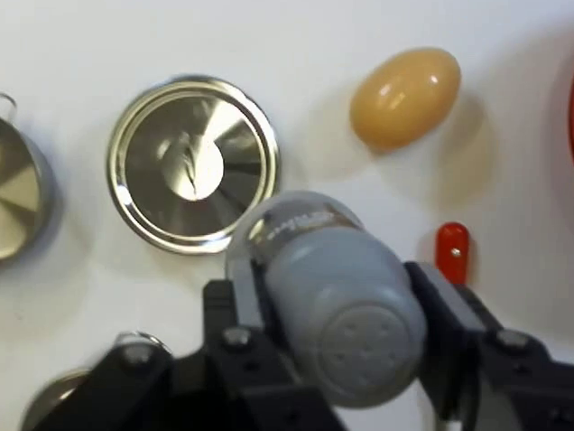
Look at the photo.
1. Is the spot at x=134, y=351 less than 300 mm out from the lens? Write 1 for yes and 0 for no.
1
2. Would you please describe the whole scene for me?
A black gripper is holding a grey, bottle-like object over a white surface. Around it are a round metal lid, a brownish-orange egg-shaped object, and parts of metal containers at the left and lower left. A small red piece lies to the right, partly hidden by the gripper, and something red shows at the right edge.
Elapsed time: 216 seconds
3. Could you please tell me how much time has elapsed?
The elapsed time is 216 seconds.
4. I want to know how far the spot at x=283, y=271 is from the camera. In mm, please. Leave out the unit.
151
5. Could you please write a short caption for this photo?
A gripper holds a grey object above a white surface scattered with metal kitchenware and other small items.
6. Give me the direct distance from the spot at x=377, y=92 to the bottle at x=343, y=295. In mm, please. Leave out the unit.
243
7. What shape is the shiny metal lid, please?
Round, like a disc
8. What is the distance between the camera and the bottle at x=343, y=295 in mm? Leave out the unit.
138
